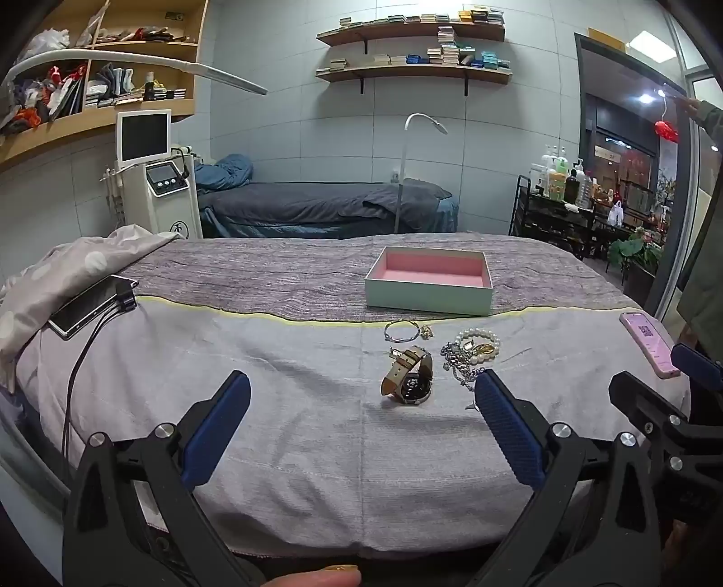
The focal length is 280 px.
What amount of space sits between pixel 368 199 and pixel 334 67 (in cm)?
107.5

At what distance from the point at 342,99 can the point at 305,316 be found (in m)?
1.77

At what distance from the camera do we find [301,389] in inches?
11.24

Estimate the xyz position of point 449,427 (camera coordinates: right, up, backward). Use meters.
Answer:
(0.085, -0.130, -0.232)

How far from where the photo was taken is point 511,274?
19.44 inches

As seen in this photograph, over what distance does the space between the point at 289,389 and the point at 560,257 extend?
2.312 feet

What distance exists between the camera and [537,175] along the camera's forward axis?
1.04m

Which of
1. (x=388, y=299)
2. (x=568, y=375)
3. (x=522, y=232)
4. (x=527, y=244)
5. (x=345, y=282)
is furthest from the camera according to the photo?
(x=522, y=232)

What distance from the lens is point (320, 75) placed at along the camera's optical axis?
1.38m

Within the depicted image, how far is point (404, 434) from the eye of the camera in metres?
0.23

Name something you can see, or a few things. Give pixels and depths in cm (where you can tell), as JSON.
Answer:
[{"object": "pink phone", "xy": [647, 345]}, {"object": "spotted quilt", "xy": [55, 276]}, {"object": "silver chain", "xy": [459, 366]}, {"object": "pearl bracelet", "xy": [479, 345]}, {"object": "wristwatch", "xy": [408, 375]}, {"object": "pale box", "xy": [428, 295], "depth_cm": 40.7}]

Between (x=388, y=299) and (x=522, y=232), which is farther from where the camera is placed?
(x=522, y=232)

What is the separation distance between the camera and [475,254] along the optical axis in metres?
0.49

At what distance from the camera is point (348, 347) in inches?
14.09

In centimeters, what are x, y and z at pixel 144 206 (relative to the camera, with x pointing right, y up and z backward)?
(-93.3, 36.7, -88.9)

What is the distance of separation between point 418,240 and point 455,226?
0.80m

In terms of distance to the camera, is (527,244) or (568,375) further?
(527,244)

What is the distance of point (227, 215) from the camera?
1.43 meters
